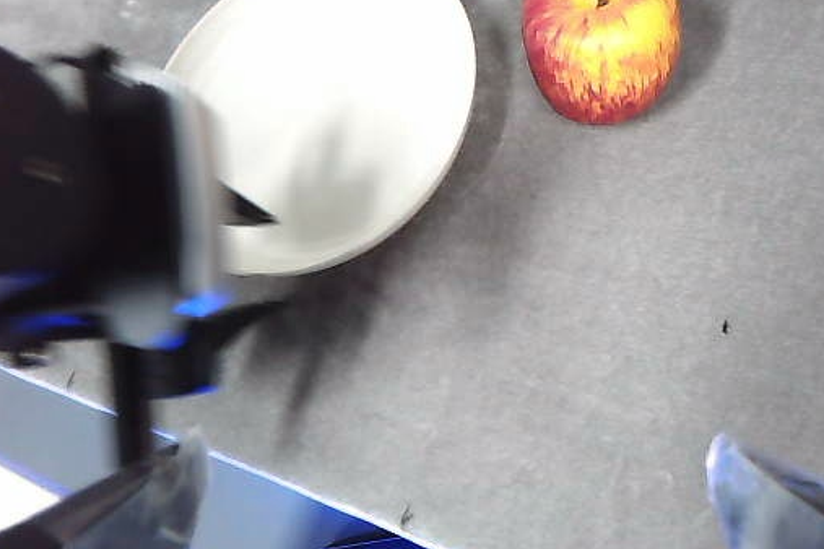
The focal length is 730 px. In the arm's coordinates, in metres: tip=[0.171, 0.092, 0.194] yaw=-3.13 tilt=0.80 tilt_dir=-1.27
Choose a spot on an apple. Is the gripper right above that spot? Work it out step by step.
Apple: pixel (602, 8)
Going straight down, the gripper lands at: (590, 546)
Offset right in the image ~ 0.026 m
Offset up in the image ~ 0.208 m
Image right, in the arm's axes = (cos(yaw), sin(yaw)) = (cos(-3.13), sin(-3.13)) = (-1.000, -0.012)
Image up, in the arm's axes = (-sin(yaw), cos(yaw)) = (0.012, -1.000)
Move = offset right * image right + offset up * image up = 0.026 * (-1.000, -0.012) + 0.208 * (0.012, -1.000) = (-0.024, -0.208) m
Target = tip + move = (0.171, 0.092) + (-0.024, -0.208) = (0.147, -0.116) m
Distance to move = sqrt((-0.024)**2 + (-0.208)**2) = 0.209 m
Lined up (within 0.02 m)? 0.209 >= 0.02, so no
